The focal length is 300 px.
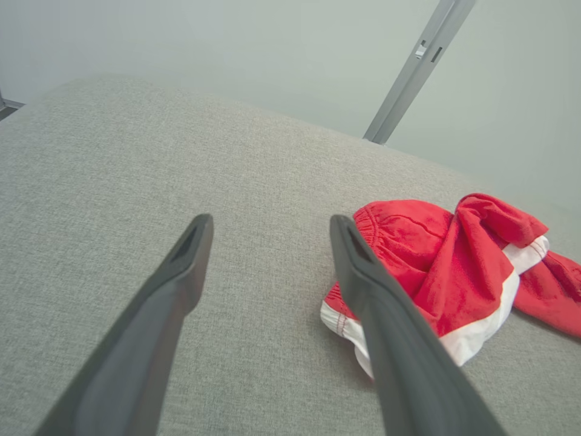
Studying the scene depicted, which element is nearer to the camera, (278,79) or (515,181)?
(278,79)

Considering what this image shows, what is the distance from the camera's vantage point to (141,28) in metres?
0.599

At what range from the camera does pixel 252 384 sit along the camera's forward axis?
7.29 inches

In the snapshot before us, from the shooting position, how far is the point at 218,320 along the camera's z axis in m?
0.200

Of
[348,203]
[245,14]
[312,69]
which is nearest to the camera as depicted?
[348,203]

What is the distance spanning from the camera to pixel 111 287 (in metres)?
0.188

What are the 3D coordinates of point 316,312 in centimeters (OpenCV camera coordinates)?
(2.0, 7.1, 22.9)

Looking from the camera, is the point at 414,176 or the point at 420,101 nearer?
the point at 414,176

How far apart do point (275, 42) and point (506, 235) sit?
1.927ft

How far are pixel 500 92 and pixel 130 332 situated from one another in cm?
96.1

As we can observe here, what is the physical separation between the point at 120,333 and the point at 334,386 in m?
0.180

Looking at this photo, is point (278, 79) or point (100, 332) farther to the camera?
point (278, 79)

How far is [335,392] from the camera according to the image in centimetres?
20.1

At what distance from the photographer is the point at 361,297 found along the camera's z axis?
0.269 feet

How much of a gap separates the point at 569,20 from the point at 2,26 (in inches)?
49.97

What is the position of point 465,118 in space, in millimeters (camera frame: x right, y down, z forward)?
(460, -264, 808)

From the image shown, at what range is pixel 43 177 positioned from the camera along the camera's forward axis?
0.227 metres

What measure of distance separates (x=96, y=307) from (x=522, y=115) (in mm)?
1024

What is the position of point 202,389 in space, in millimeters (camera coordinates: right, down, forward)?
(-52, 103, 173)

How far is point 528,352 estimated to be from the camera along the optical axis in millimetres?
276

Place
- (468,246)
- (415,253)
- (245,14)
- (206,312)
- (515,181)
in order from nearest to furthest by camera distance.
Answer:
(206,312), (415,253), (468,246), (245,14), (515,181)

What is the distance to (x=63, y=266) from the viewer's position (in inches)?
7.28

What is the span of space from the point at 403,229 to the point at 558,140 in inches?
36.95
